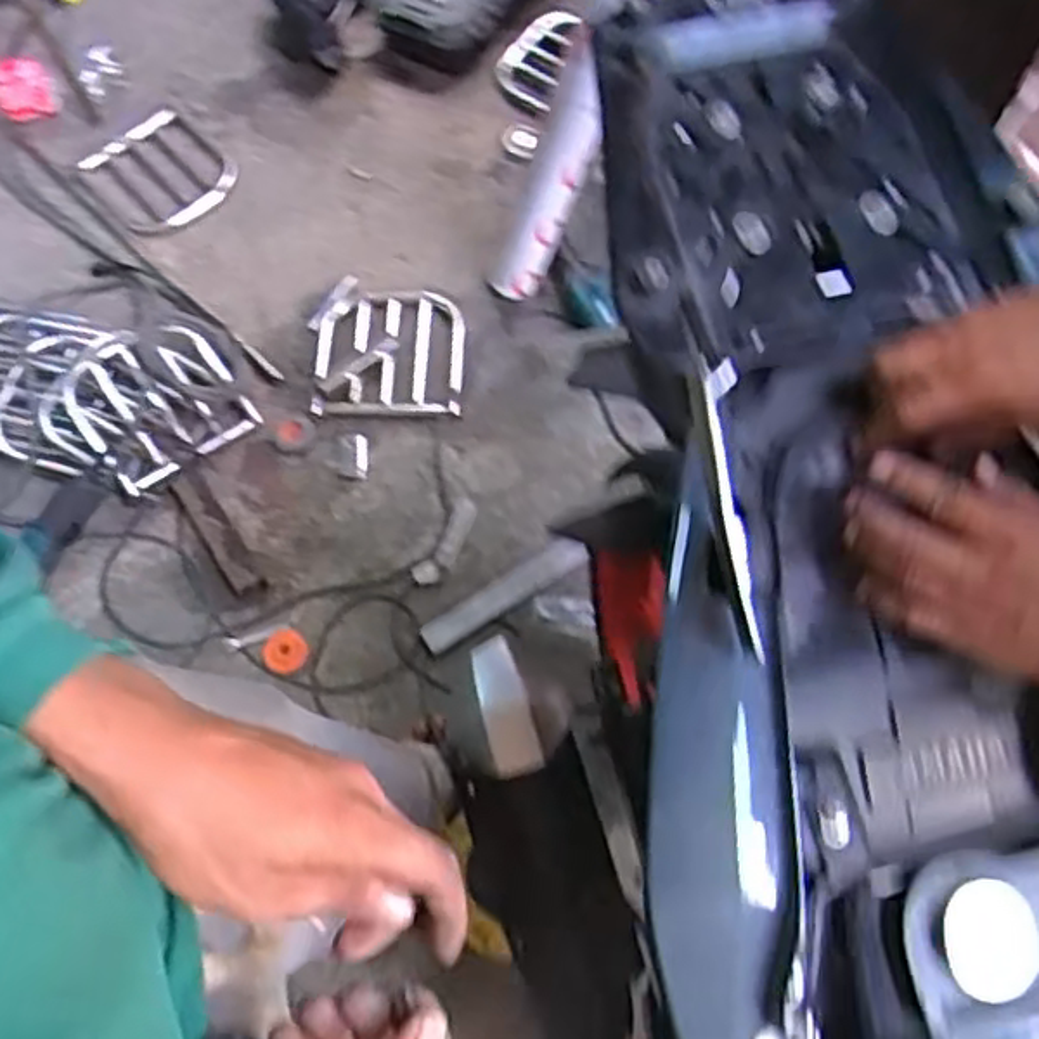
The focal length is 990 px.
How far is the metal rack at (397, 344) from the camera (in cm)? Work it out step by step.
Opposite edges: (312, 356), (465, 356)
Real size ≈ 25.9 cm
Size in pixels = 465 − 312 = 153 px
Distance = focal length × real size / size in pixels = 990 × 25.9 / 153 = 167.6 cm
